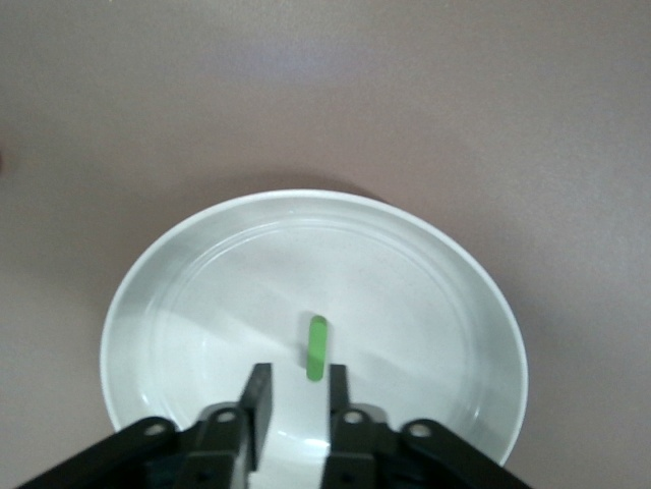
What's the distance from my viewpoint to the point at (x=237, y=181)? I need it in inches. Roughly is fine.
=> 7
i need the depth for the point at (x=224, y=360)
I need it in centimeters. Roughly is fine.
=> 20
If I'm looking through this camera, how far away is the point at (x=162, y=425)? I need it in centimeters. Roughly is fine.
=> 11
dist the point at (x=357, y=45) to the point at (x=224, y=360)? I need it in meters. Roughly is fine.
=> 0.16
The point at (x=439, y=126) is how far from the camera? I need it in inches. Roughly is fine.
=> 7
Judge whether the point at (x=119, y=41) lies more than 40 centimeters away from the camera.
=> no
